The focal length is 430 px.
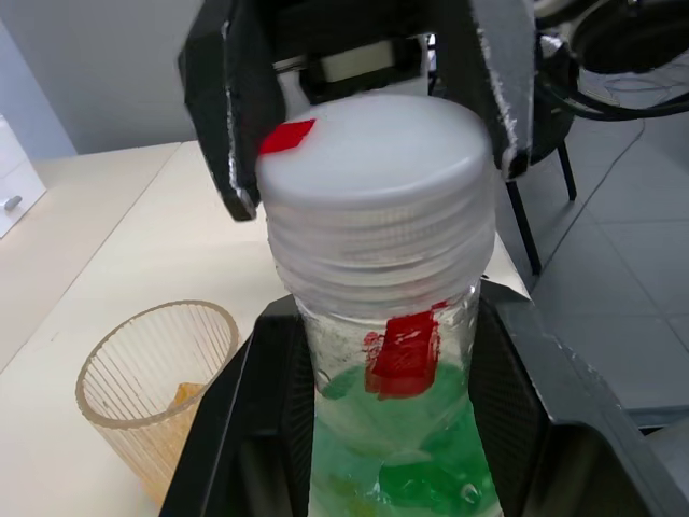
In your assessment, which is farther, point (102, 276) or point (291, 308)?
point (102, 276)

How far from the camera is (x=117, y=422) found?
0.166 meters

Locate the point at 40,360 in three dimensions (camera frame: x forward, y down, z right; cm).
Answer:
(32.8, 8.0, -23.5)

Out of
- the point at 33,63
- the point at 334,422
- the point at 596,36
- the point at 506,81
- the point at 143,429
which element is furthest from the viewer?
the point at 33,63

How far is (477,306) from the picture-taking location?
7.1cm

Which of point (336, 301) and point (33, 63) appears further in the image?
point (33, 63)

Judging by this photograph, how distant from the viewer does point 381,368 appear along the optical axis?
2.95 inches

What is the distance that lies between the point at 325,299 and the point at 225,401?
0.021m

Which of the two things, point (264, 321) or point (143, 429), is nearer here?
point (264, 321)

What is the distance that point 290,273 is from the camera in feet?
0.212

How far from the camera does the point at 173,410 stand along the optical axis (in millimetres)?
167

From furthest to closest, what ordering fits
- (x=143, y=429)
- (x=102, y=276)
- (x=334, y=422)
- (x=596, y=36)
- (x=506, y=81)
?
(x=102, y=276) → (x=596, y=36) → (x=143, y=429) → (x=334, y=422) → (x=506, y=81)

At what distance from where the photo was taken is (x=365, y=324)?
0.068 meters

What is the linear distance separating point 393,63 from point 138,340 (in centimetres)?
17.9

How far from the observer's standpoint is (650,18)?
0.639ft

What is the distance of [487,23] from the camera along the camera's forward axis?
0.067m

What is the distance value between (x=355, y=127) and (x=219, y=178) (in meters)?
0.022

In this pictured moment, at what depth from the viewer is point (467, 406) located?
83 mm

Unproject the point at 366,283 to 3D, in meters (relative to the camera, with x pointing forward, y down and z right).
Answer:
(0.061, 0.004, 0.003)

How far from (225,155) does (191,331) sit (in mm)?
177

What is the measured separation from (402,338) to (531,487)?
2.8 centimetres

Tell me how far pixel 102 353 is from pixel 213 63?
0.578ft

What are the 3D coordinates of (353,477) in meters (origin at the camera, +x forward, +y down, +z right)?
(0.090, 0.047, 0.002)
